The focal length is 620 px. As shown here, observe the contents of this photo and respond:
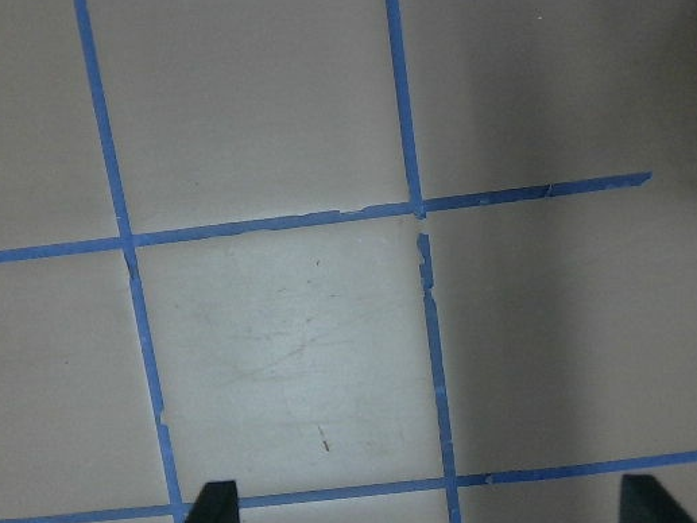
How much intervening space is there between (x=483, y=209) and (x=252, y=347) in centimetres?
22.3

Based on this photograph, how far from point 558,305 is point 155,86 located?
0.37 meters

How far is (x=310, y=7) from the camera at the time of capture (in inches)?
18.98

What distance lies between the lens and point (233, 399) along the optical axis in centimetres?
53.8

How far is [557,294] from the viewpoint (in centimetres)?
50.3

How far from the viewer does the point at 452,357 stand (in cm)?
51.8

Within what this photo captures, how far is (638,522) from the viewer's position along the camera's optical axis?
0.13 m

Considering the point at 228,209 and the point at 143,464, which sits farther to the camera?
the point at 143,464

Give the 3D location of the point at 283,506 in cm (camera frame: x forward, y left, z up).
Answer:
(55.1, 5.7, -21.5)

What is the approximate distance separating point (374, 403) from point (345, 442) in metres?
0.04

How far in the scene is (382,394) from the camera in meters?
0.53

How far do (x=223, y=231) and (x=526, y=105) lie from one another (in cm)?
26.2

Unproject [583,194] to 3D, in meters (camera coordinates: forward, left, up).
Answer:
(0.489, -0.187, 0.053)

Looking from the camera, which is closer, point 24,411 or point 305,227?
point 305,227

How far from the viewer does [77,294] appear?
0.53 m

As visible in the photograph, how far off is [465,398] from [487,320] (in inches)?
2.76

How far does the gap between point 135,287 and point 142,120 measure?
0.14 meters

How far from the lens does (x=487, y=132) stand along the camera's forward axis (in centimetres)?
48.8

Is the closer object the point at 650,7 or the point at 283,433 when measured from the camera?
the point at 650,7

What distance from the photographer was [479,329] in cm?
51.3

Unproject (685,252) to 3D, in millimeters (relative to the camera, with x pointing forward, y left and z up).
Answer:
(489, -271, 7)
